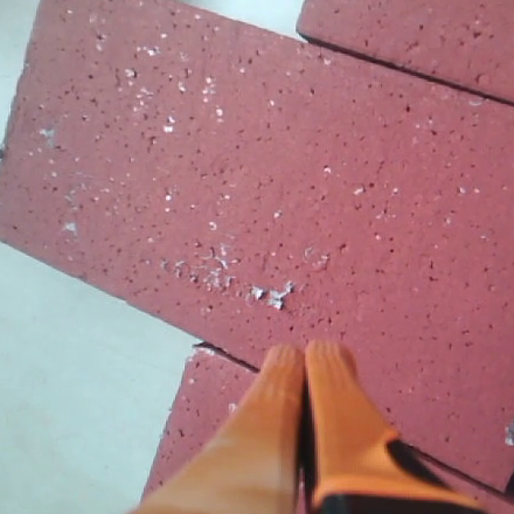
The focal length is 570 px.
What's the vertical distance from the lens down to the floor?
245 mm.
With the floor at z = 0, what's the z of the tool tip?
133 mm.
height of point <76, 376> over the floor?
0 mm.
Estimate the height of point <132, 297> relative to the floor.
48 mm.
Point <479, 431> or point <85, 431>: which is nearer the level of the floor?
Point <85, 431>.
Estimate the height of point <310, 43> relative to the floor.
43 mm.
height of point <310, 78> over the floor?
47 mm.
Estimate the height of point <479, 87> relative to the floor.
45 mm.
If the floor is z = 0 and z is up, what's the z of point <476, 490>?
49 mm.
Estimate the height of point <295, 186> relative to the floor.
47 mm.
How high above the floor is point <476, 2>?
46 mm.
